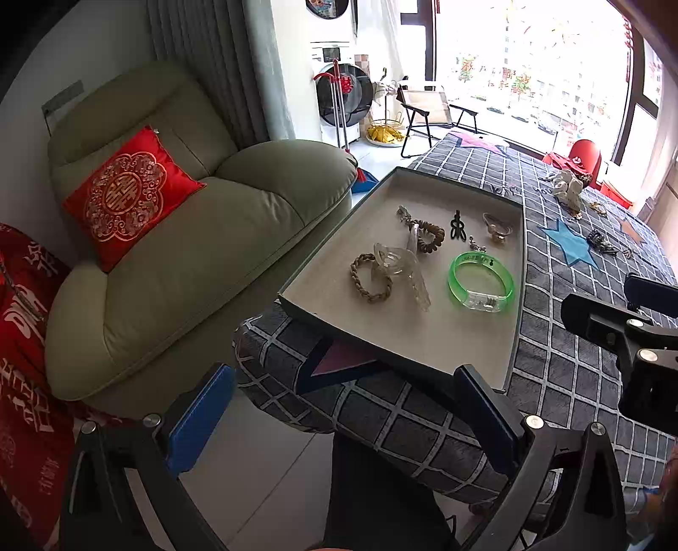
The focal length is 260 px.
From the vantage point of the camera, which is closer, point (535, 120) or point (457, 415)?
point (457, 415)

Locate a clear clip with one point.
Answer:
(409, 271)

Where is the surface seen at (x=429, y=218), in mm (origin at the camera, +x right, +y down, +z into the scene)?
(121, -99, 337)

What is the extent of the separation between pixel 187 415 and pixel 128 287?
0.59m

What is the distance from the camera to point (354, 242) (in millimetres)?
311

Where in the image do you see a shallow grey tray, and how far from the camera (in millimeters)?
(423, 339), 228 millimeters

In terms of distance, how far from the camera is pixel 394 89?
1.50 m

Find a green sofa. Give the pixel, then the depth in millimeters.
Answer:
[190,253], 488 millimeters

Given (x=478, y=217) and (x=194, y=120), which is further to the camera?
(x=194, y=120)

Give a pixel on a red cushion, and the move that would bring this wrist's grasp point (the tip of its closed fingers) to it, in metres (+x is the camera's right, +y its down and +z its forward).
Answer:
(126, 196), offset (-0.643, -0.317, 0.418)

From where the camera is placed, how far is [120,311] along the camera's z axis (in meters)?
0.42

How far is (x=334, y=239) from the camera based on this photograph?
290 mm

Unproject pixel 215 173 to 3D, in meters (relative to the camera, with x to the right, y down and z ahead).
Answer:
(-0.475, -0.438, 0.834)

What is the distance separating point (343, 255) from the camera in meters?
0.30

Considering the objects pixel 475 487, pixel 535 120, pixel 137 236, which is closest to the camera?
pixel 475 487

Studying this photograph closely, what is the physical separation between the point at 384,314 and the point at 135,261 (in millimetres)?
628

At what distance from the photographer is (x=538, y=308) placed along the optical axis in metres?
0.24

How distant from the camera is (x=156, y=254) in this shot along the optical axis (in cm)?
50.2

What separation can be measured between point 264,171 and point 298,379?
0.60m

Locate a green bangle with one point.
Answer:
[480,282]

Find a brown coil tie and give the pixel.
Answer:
[429, 237]

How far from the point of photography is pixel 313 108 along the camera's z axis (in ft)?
3.39

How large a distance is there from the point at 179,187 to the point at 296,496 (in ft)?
3.10
